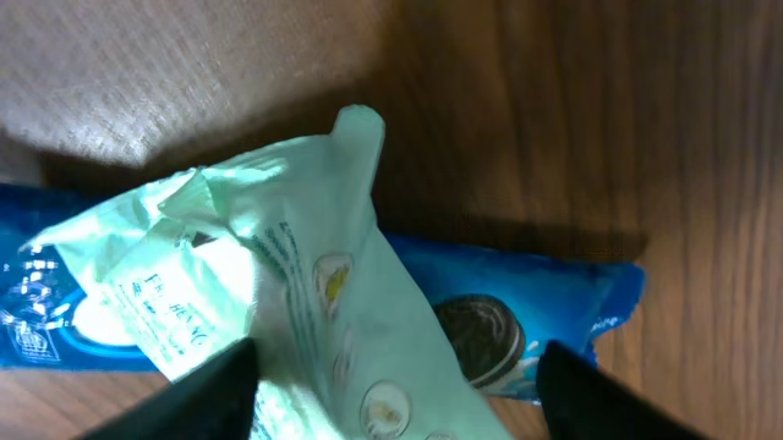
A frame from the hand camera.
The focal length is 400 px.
In the wrist image, what vertical offset does the pale green packet at (235, 251) have from the end effector's pointing axis, in millimetres? Roughly is fine. Answer in JSON. Use signs: + is up.

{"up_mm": 33}

How far left or right of the fingertips is the pale green packet at (235, 251), in millimetres? Roughly is fine. Answer in JSON. Count right as positive.

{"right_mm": -30}

